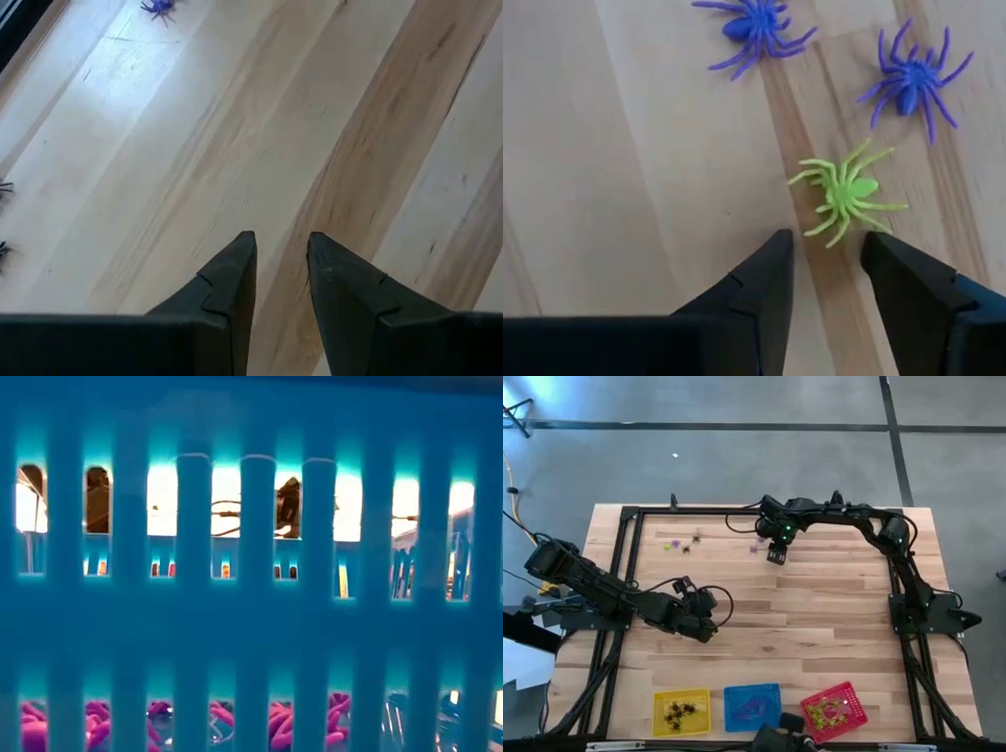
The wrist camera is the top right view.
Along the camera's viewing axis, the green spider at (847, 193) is 10.5 cm out.
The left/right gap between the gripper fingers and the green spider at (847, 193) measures 0.2 cm to the right.
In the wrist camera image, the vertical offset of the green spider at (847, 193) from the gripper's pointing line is 1.6 cm up.
